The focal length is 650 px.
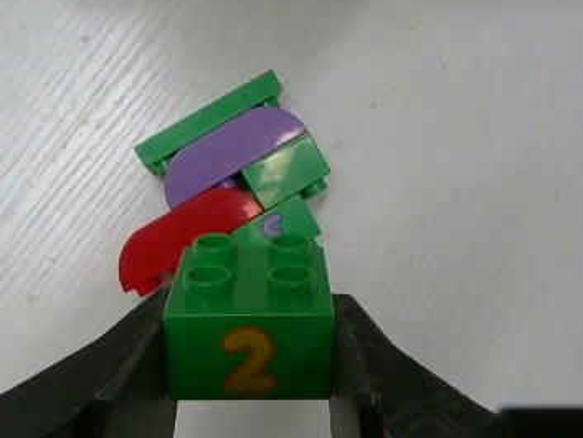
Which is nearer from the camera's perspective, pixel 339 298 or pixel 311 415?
pixel 339 298

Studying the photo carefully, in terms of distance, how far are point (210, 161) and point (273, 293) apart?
0.141 metres

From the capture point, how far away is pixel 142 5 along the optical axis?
0.286 metres

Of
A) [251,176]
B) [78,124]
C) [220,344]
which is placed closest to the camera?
[220,344]

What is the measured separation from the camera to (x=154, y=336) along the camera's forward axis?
0.114 meters

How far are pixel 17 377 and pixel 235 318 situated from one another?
0.197m

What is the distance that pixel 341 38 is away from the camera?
297 mm

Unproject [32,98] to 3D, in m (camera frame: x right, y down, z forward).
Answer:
(-0.112, -0.052, 0.279)

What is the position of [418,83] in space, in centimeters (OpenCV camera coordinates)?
(5.8, -6.2, 30.1)

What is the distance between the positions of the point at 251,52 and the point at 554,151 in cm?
14.9

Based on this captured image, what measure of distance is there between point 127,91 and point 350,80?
0.327 ft

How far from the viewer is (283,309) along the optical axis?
12.0 centimetres

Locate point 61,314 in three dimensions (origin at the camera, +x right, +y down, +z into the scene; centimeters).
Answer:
(-9.9, 4.2, 27.8)

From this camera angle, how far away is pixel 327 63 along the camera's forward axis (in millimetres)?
296

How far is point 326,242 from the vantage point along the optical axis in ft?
0.962

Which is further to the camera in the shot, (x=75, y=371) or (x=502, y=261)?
(x=502, y=261)

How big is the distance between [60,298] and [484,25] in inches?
9.02

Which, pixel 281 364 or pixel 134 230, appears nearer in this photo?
pixel 281 364

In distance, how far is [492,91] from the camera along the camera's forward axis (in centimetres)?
30.5

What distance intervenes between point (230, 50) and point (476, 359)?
18.0 centimetres

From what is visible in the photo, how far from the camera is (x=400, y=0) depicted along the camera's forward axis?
0.301m

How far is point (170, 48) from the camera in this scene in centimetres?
28.7

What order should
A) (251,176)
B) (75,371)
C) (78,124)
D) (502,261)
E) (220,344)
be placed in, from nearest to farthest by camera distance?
(75,371) → (220,344) → (251,176) → (78,124) → (502,261)
